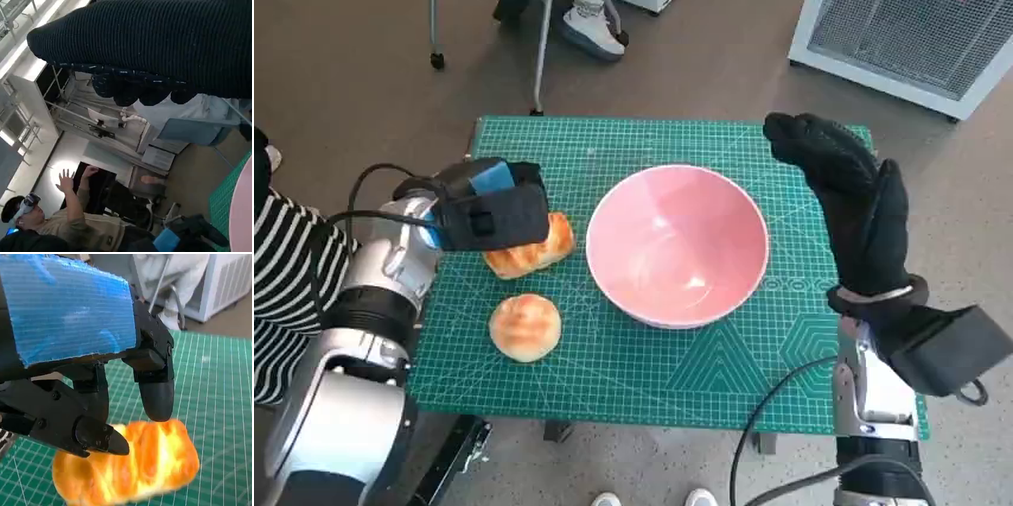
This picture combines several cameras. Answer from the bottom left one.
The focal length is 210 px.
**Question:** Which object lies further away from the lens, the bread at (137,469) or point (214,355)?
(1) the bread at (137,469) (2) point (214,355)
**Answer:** (2)

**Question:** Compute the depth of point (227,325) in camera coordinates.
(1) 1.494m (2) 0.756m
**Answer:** (1)

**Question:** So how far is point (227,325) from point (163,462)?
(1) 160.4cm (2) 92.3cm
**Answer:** (1)

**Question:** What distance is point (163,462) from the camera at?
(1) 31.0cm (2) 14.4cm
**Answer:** (2)

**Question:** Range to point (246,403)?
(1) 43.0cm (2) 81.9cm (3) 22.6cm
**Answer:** (3)

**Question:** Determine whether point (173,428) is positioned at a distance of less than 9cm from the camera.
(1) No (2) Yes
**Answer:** (1)

